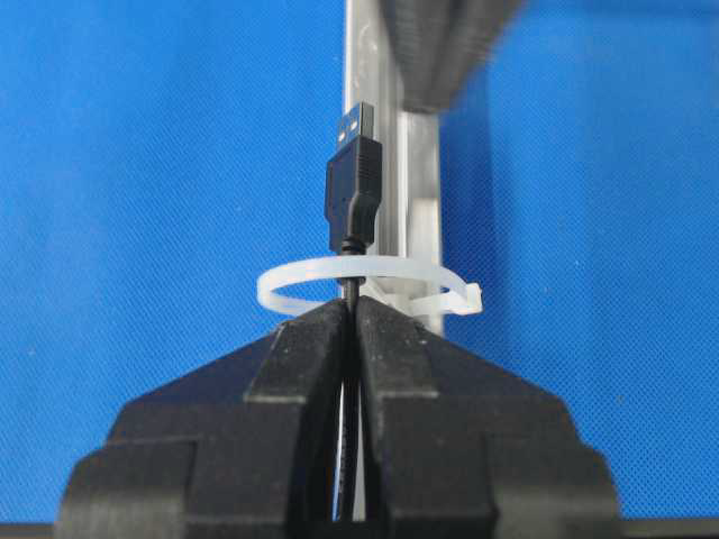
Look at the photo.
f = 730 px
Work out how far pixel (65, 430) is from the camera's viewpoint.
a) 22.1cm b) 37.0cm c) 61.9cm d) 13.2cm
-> a
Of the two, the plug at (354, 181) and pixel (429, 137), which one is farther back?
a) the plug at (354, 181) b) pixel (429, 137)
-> b
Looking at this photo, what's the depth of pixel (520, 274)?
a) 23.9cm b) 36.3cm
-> a
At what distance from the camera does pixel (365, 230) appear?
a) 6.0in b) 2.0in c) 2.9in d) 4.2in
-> a
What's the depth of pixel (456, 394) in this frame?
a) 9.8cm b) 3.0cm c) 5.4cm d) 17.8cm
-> a
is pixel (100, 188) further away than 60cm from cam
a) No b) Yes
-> a
